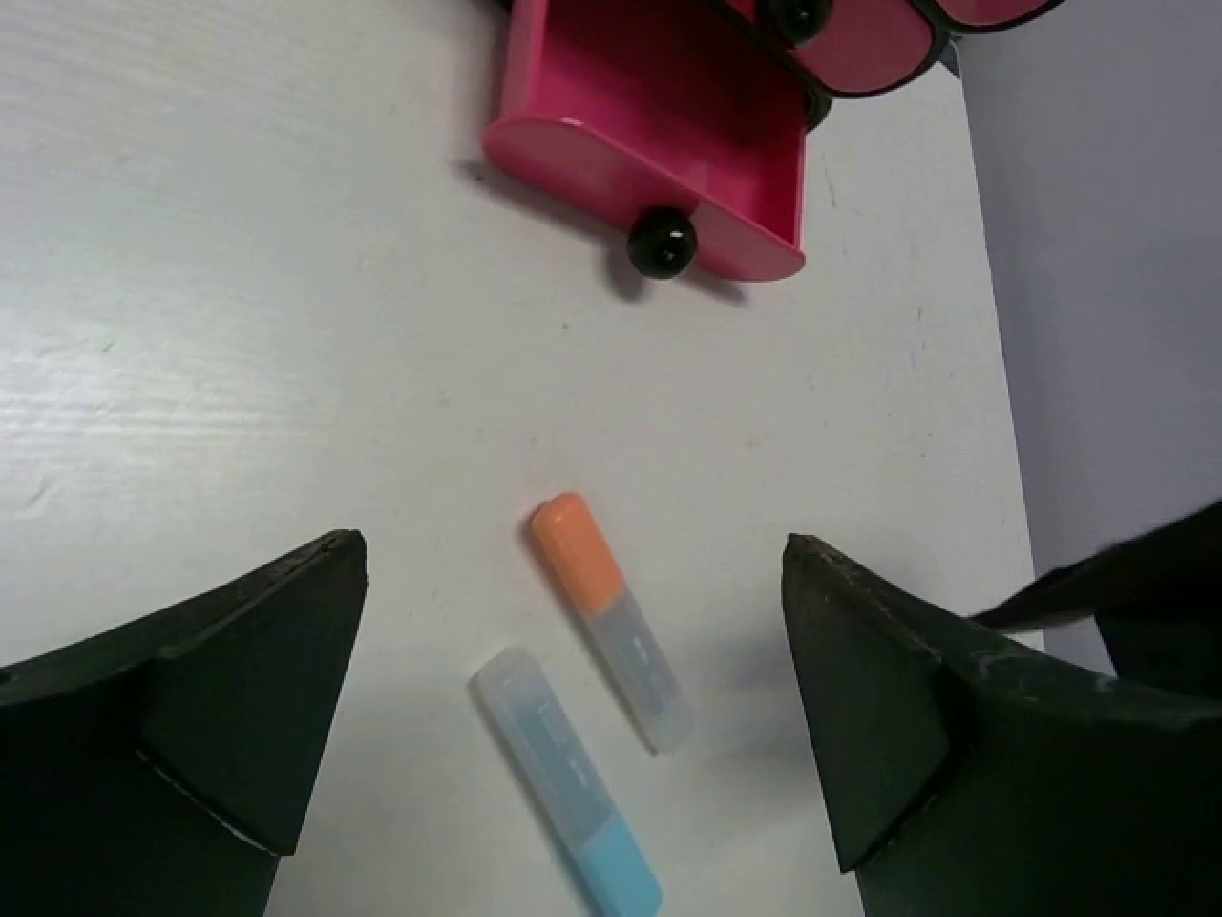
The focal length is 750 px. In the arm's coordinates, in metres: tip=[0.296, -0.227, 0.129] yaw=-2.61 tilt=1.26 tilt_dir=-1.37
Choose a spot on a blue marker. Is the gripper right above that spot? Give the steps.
Blue marker: pixel (516, 692)
Going straight down, the gripper lands at: (318, 583)
Error right in the image ≈ 0.069 m
Error up in the image ≈ -0.035 m
Image right, in the arm's axes = (cos(yaw), sin(yaw)) = (cos(-2.61), sin(-2.61)) = (-0.862, -0.507)
Image up, in the arm's axes = (-sin(yaw), cos(yaw)) = (0.507, -0.862)
Move = error right · image right + error up · image up = 0.069 · (-0.862, -0.507) + (-0.035) · (0.507, -0.862) = (-0.077, -0.005) m
Goal = tip + move = (0.296, -0.227) + (-0.077, -0.005) = (0.219, -0.232) m
Length of the move = √((-0.077)² + (-0.005)²) = 0.077 m
Lined up (within 0.02 m)? 0.077 ≥ 0.02, so no
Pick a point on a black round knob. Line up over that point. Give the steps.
Black round knob: pixel (663, 234)
Going straight down, the gripper lands at: (318, 583)
Error right in the image ≈ 0.119 m
Error up in the image ≈ 0.151 m
Image right, in the arm's axes = (cos(yaw), sin(yaw)) = (cos(-2.61), sin(-2.61)) = (-0.862, -0.507)
Image up, in the arm's axes = (-sin(yaw), cos(yaw)) = (0.507, -0.862)
Move = error right · image right + error up · image up = 0.119 · (-0.862, -0.507) + 0.151 · (0.507, -0.862) = (-0.026, -0.190) m
Goal = tip + move = (0.296, -0.227) + (-0.026, -0.190) = (0.270, -0.417) m
Length of the move = √((-0.026)² + (-0.190)²) = 0.192 m
Lined up to begin with (within 0.02 m)? 0.192 ≥ 0.02, so no
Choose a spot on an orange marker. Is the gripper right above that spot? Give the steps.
Orange marker: pixel (579, 554)
Going straight down, the gripper lands at: (318, 583)
Error right in the image ≈ 0.091 m
Error up in the image ≈ 0.015 m
Image right, in the arm's axes = (cos(yaw), sin(yaw)) = (cos(-2.61), sin(-2.61)) = (-0.862, -0.507)
Image up, in the arm's axes = (-sin(yaw), cos(yaw)) = (0.507, -0.862)
Move = error right · image right + error up · image up = 0.091 · (-0.862, -0.507) + 0.015 · (0.507, -0.862) = (-0.071, -0.059) m
Goal = tip + move = (0.296, -0.227) + (-0.071, -0.059) = (0.225, -0.286) m
Length of the move = √((-0.071)² + (-0.059)²) = 0.092 m
Lined up (within 0.02 m)? 0.092 ≥ 0.02, so no
